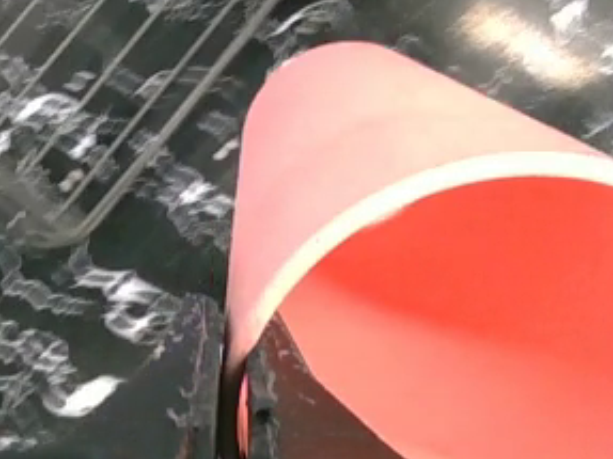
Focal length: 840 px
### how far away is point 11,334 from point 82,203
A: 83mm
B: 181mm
A

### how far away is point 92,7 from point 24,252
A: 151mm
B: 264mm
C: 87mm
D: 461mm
A

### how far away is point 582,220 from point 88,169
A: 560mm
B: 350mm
B

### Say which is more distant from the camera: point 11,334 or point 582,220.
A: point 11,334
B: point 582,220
A

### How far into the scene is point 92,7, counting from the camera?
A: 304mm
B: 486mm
B

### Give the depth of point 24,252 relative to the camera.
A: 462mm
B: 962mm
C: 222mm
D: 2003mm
A

